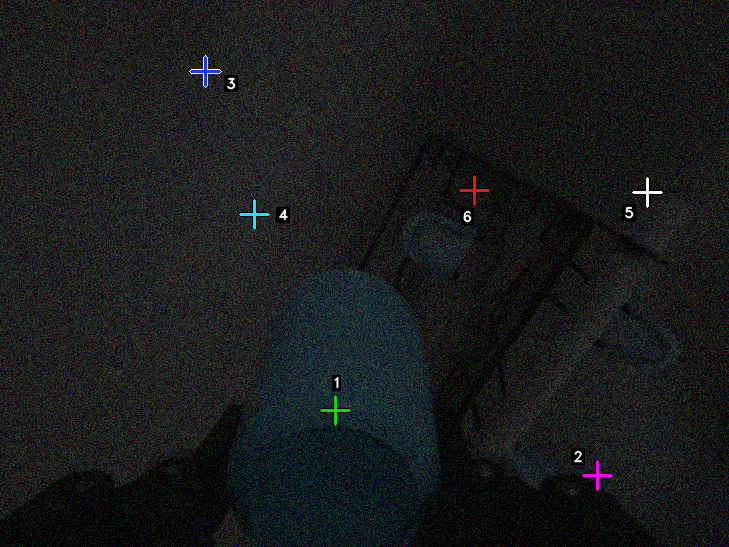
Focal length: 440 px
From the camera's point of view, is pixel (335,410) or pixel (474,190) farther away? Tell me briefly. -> It would be pixel (474,190).
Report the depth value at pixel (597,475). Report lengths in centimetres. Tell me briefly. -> Approximately 38 centimeters.
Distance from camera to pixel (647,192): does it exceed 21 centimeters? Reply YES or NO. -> YES
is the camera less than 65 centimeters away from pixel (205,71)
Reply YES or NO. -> YES
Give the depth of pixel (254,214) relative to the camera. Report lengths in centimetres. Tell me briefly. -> It's 32 centimeters away.
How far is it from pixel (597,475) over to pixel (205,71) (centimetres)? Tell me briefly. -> approx 45 centimeters
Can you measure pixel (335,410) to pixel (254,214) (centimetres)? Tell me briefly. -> That's roughly 24 centimeters.
